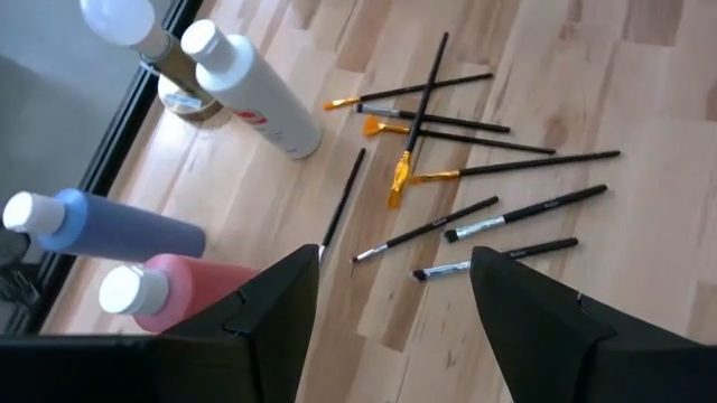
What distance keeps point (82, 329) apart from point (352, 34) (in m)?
0.45

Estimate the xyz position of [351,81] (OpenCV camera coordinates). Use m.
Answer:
(-0.010, -0.133, 0.391)

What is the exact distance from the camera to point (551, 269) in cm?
28.8

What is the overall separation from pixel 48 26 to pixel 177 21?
2.45 metres

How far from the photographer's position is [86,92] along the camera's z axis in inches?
73.40

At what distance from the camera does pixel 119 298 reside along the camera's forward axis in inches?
7.87

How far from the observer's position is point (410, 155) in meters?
0.34

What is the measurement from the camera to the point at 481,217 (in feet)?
1.03

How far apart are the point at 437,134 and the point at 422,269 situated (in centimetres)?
12.6

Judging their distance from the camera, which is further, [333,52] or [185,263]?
[333,52]

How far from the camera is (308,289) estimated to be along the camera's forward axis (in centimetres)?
9.5

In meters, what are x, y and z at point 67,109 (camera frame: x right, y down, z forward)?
(-1.531, -0.500, 1.873)

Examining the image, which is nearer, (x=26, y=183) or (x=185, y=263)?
(x=185, y=263)

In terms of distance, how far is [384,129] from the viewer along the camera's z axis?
1.186 ft

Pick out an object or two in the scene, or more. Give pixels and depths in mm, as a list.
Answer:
- thin brushes (494, 222): 304 mm

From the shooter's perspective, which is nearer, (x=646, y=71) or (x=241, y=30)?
(x=646, y=71)

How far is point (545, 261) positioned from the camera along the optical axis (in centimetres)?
29.1

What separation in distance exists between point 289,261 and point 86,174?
48.3 cm
